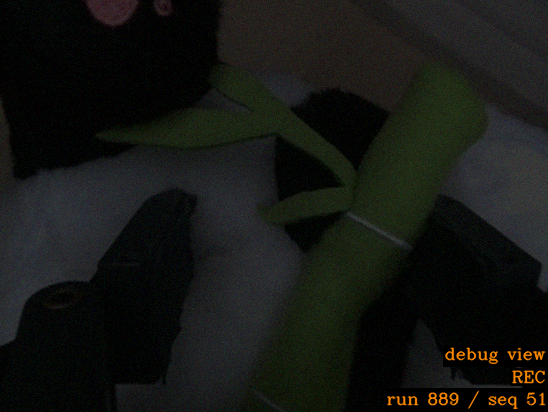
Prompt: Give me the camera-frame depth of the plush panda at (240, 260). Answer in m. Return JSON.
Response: {"value_m": 0.095}

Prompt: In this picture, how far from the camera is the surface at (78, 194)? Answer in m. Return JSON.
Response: {"value_m": 0.104}

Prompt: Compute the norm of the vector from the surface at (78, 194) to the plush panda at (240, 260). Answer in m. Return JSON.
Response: {"value_m": 0.044}

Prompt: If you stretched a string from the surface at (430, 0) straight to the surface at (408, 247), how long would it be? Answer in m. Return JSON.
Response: {"value_m": 0.224}

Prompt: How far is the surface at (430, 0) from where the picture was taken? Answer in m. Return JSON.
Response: {"value_m": 0.251}

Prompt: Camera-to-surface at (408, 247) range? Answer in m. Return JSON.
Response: {"value_m": 0.082}

